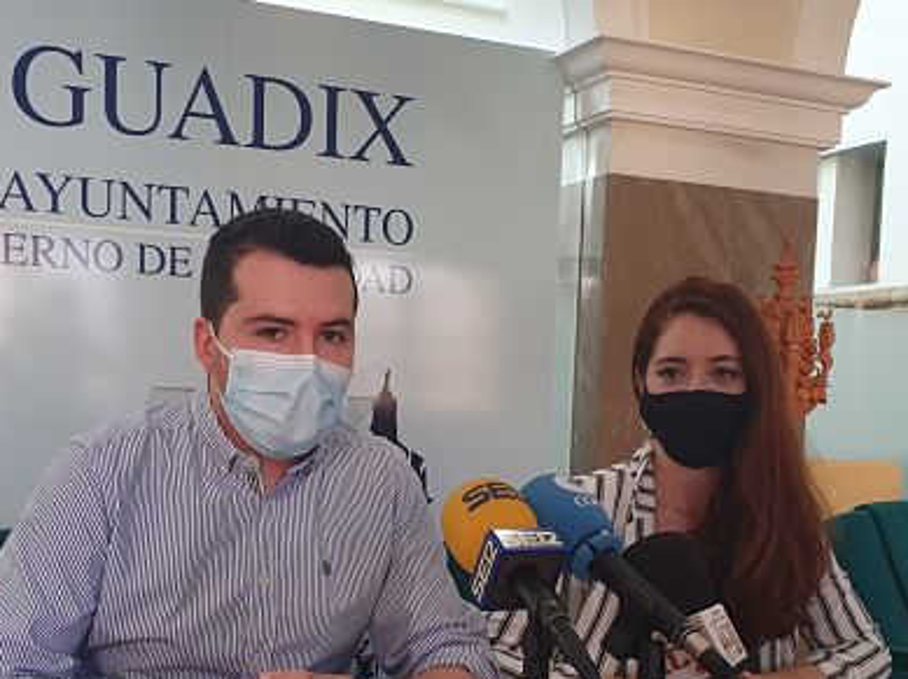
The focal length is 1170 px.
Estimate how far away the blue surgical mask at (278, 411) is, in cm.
115.0
